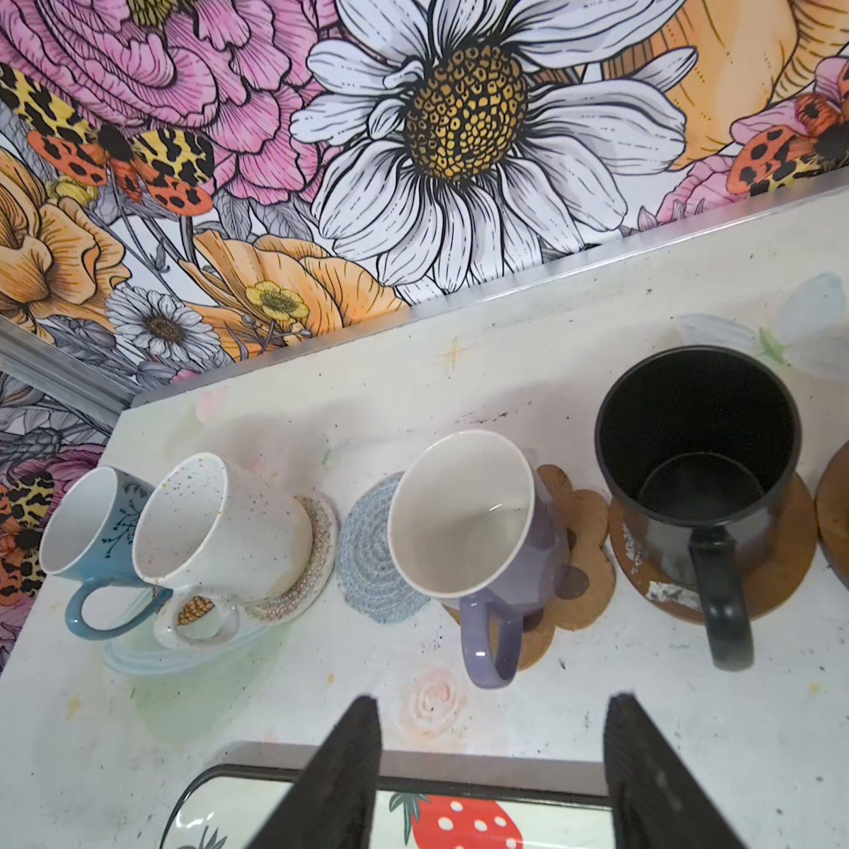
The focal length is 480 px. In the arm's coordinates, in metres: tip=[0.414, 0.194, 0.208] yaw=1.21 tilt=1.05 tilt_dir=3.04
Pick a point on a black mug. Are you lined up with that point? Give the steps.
Black mug: at (700, 426)
Going straight down, the gripper lands at: (641, 734)
Gap right in the picture ≈ 0.061 m
Gap up in the picture ≈ 0.138 m
Picture right, in the arm's axes = (cos(yaw), sin(yaw)) = (cos(1.21), sin(1.21)) = (0.353, 0.936)
Picture up, in the arm's axes = (-sin(yaw), cos(yaw)) = (-0.936, 0.353)
Move = gap right · picture right + gap up · picture up = 0.061 · (0.353, 0.936) + 0.138 · (-0.936, 0.353) = (-0.108, 0.106) m
New position = tip + move = (0.414, 0.194) + (-0.108, 0.106) = (0.306, 0.300) m
Distance to move = √((-0.108)² + 0.106²) = 0.151 m
Lined up (within 0.02 m)? 0.151 ≥ 0.02, so no
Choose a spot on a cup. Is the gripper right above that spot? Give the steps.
Cup: at (441, 538)
Going straight down, the gripper lands at: (641, 734)
Gap right in the picture ≈ -0.101 m
Gap up in the picture ≈ 0.104 m
Picture right, in the arm's axes = (cos(yaw), sin(yaw)) = (cos(1.21), sin(1.21)) = (0.353, 0.936)
Picture up, in the arm's axes = (-sin(yaw), cos(yaw)) = (-0.936, 0.353)
Move = gap right · picture right + gap up · picture up = -0.101 · (0.353, 0.936) + 0.104 · (-0.936, 0.353) = (-0.133, -0.058) m
New position = tip + move = (0.414, 0.194) + (-0.133, -0.058) = (0.281, 0.136) m
Distance to move = √((-0.133)² + (-0.058)²) = 0.145 m
Lined up (within 0.02 m)? 0.145 ≥ 0.02, so no
